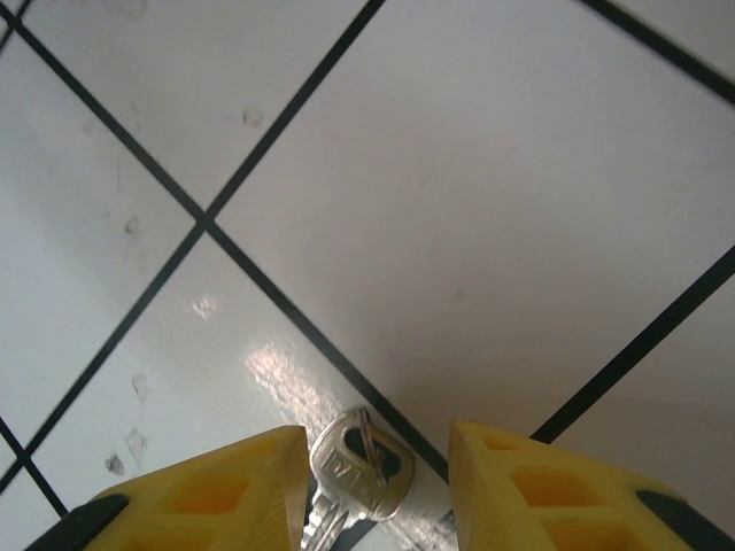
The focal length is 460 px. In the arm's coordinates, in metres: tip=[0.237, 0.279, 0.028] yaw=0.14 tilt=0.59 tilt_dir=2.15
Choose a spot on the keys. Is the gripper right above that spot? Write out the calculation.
Keys: at (350, 476)
Spot straight below the gripper: (396, 426)
Gap right in the image: about -0.011 m
Gap up in the image: about -0.013 m
Image right, in the arm's axes = (cos(yaw), sin(yaw)) = (cos(0.14), sin(0.14)) = (0.990, 0.140)
Image up, in the arm's axes = (-sin(yaw), cos(yaw)) = (-0.140, 0.990)
Move = gap right * image right + gap up * image up = -0.011 * (0.990, 0.140) + (-0.013) * (-0.140, 0.990) = (-0.009, -0.014) m
New position = tip + move = (0.237, 0.279) + (-0.009, -0.014) = (0.228, 0.265) m
Distance to move = sqrt((-0.009)^2 + (-0.014)^2) = 0.017 m
Lined up (within 0.02 m)? 0.017 < 0.02, so yes
